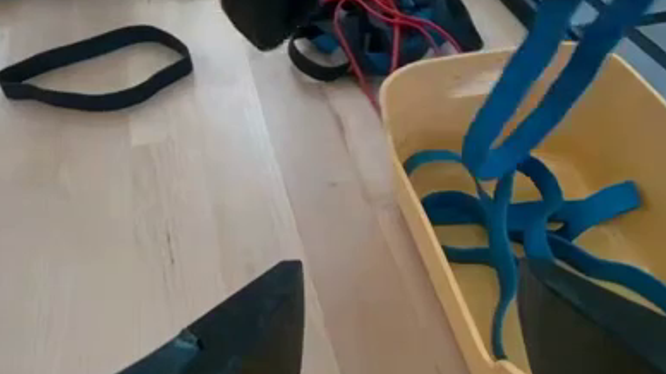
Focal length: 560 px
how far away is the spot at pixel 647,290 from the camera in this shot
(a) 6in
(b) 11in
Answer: (b) 11in
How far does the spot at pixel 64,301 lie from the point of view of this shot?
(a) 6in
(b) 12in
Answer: (b) 12in
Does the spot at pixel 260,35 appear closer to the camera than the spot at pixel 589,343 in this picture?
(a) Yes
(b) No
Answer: (b) No
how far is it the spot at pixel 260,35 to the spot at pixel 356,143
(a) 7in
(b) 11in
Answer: (a) 7in
